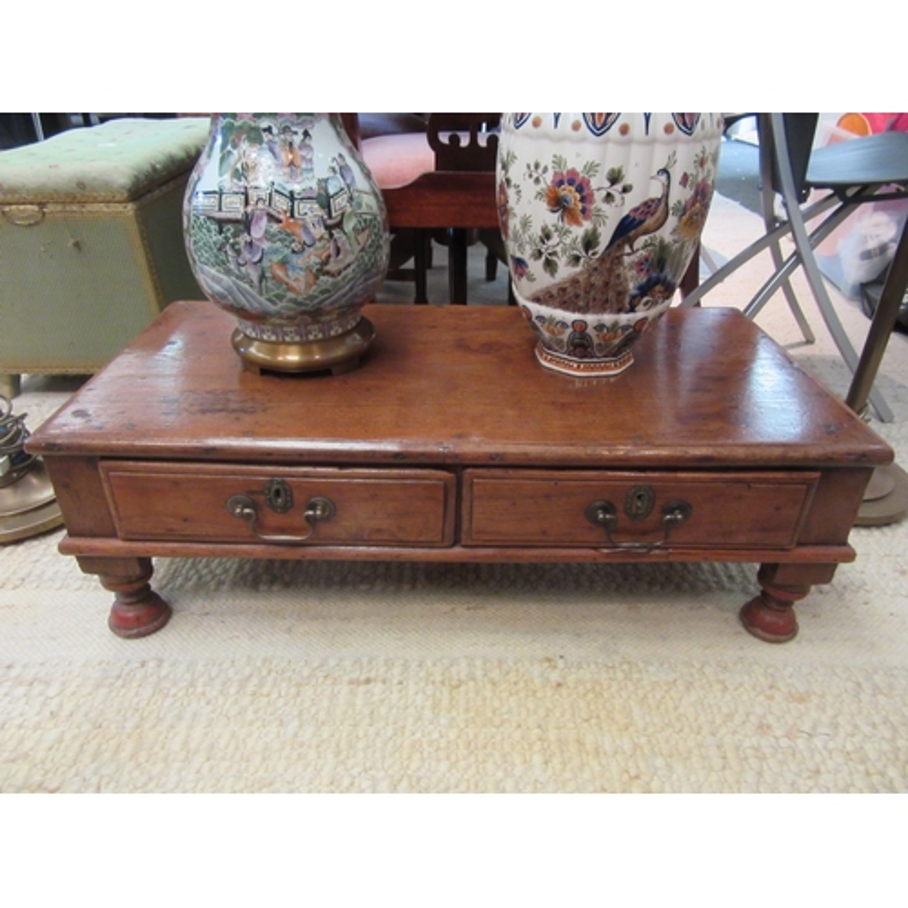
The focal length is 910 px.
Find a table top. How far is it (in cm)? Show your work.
Position in the image: (465, 396)
Edges: (51, 418), (887, 447)
Size in pixels = sqrt((887 - 51)**2 + (447 - 418)**2) = 837 px
True size ~ 92.0 cm
Depth = focal length * true size / size in pixels = 910 * 92.0 / 837 = 100.0 cm
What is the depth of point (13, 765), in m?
0.946
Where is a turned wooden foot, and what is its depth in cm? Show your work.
Position in the image: (135, 602)
Edges: (120, 572), (148, 634)
Size in pixels = sqrt((148 - 120)**2 + (634 - 572)**2) = 68 px
True size ~ 8.0 cm
Depth = focal length * true size / size in pixels = 910 * 8.0 / 68 = 107.1 cm
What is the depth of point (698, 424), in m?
0.973
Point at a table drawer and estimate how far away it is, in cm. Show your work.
Position in the image: (278, 505)
Edges: (108, 498), (453, 509)
Size in pixels = sqrt((453 - 108)**2 + (509 - 498)**2) = 345 px
True size ~ 37.1 cm
Depth = focal length * true size / size in pixels = 910 * 37.1 / 345 = 97.9 cm
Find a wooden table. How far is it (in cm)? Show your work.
Position in the image: (456, 454)
Edges: (35, 447), (885, 454)
Size in pixels = sqrt((885 - 35)**2 + (454 - 447)**2) = 850 px
True size ~ 92.0 cm
Depth = focal length * true size / size in pixels = 910 * 92.0 / 850 = 98.5 cm
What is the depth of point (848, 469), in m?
0.959
